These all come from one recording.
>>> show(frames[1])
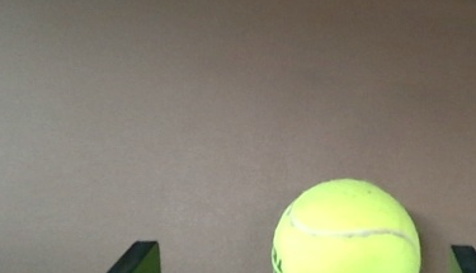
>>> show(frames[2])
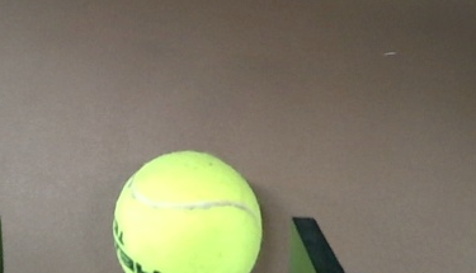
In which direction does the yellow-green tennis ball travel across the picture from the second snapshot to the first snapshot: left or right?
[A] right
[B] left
A
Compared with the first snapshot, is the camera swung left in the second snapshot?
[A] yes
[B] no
B
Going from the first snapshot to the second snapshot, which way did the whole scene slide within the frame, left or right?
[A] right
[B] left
B
